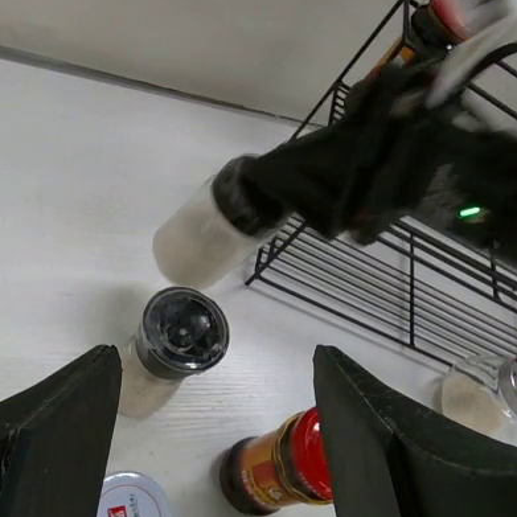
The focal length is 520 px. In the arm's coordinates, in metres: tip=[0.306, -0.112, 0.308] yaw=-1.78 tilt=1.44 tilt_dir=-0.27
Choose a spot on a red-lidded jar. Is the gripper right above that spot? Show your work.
Red-lidded jar: pixel (269, 472)
Spot straight below the gripper: (55, 506)
Gap right in the image ≈ 0.131 m
Gap up in the image ≈ 0.019 m
Image right, in the arm's axes = (cos(yaw), sin(yaw)) = (cos(-1.78), sin(-1.78)) = (-0.208, -0.978)
Image up, in the arm's axes = (-sin(yaw), cos(yaw)) = (0.978, -0.208)
Move = gap right * image right + gap up * image up = 0.131 * (-0.208, -0.978) + 0.019 * (0.978, -0.208) = (-0.009, -0.132) m
Target = tip + move = (0.306, -0.112) + (-0.009, -0.132) = (0.297, -0.244) m
Distance to move = sqrt((-0.009)^2 + (-0.132)^2) = 0.132 m
Lined up (within 0.02 m)? 0.132 >= 0.02, so no
